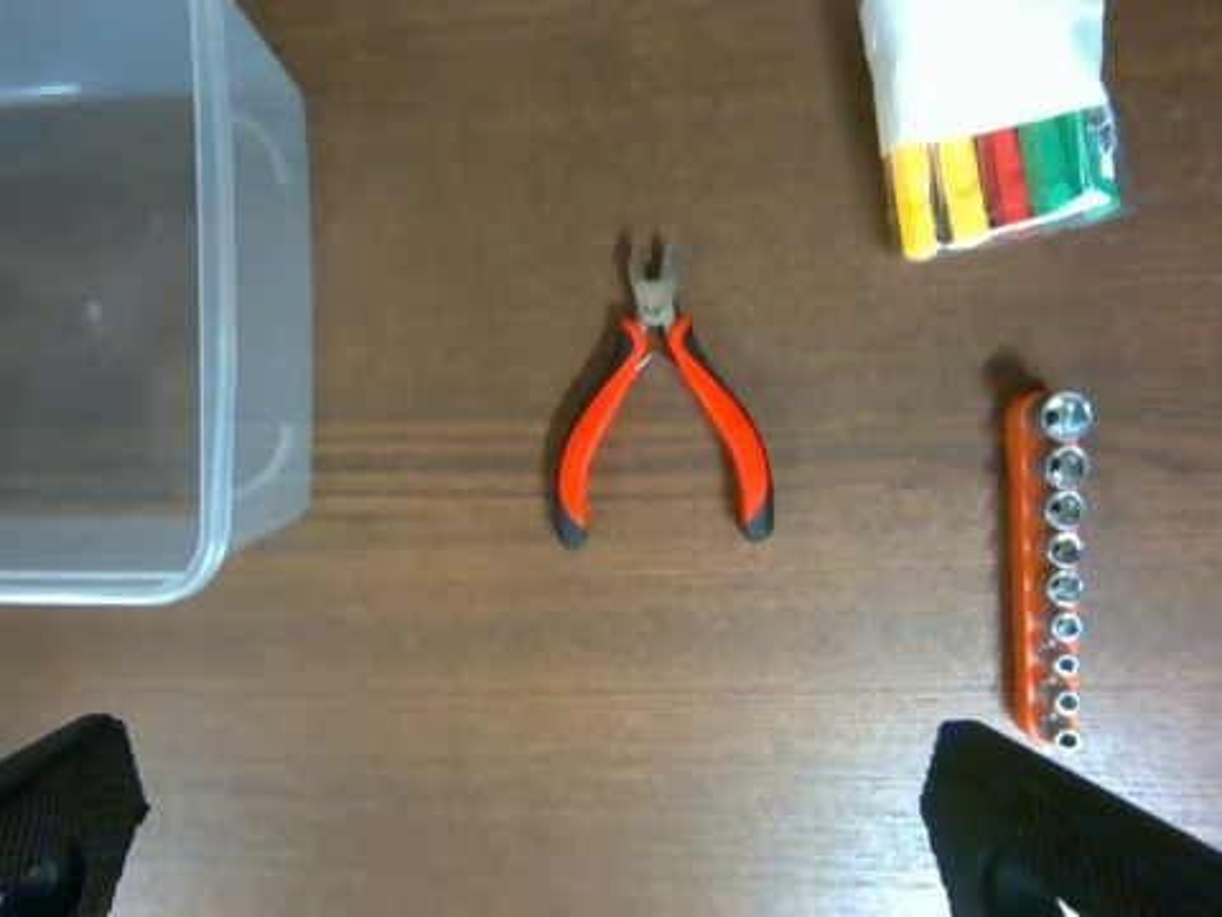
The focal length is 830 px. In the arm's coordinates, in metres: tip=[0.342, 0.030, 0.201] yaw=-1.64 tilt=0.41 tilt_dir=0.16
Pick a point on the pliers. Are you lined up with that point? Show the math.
Pliers: pixel (663, 319)
Where the gripper would land: (580, 539)
Gap right in the picture ≈ 0.029 m
Gap up in the picture ≈ 0.077 m
Picture right, in the arm's axes = (cos(yaw), sin(yaw)) = (cos(-1.64), sin(-1.64)) = (-0.069, -0.998)
Picture up, in the arm's axes = (-sin(yaw), cos(yaw)) = (0.998, -0.069)
Move = gap right × picture right + gap up × picture up = 0.029 × (-0.069, -0.998) + 0.077 × (0.998, -0.069) = (0.075, -0.034) m
New position = tip + move = (0.342, 0.030) + (0.075, -0.034) = (0.417, -0.004) m
Distance to move = √(0.075² + (-0.034)²) = 0.082 m
Lined up (within 0.02 m)? 0.082 ≥ 0.02, so no
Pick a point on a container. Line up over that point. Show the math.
Container: pixel (11, 166)
Where the gripper would land: (580, 539)
Gap right in the picture ≈ -0.225 m
Gap up in the picture ≈ 0.143 m
Picture right, in the arm's axes = (cos(yaw), sin(yaw)) = (cos(-1.64), sin(-1.64)) = (-0.069, -0.998)
Picture up, in the arm's axes = (-sin(yaw), cos(yaw)) = (0.998, -0.069)
Move = gap right × picture right + gap up × picture up = -0.225 × (-0.069, -0.998) + 0.143 × (0.998, -0.069) = (0.158, 0.215) m
New position = tip + move = (0.342, 0.030) + (0.158, 0.215) = (0.500, 0.245) m
Distance to move = √(0.158² + 0.215²) = 0.267 m
Lined up before the move (within 0.02 m)? 0.267 ≥ 0.02, so no
